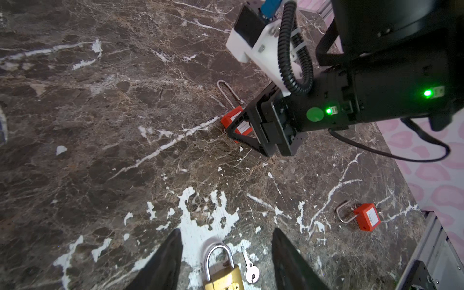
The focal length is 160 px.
the small silver key at (x=252, y=274) lateral position vs fingertips	Right by 39 mm.
shift to point the fingers at the brass padlock at (x=226, y=280)	Right by 2 mm, then down by 136 mm.
jaw tips to the brass padlock at (x=226, y=280) forward along the gripper's axis	45 mm.
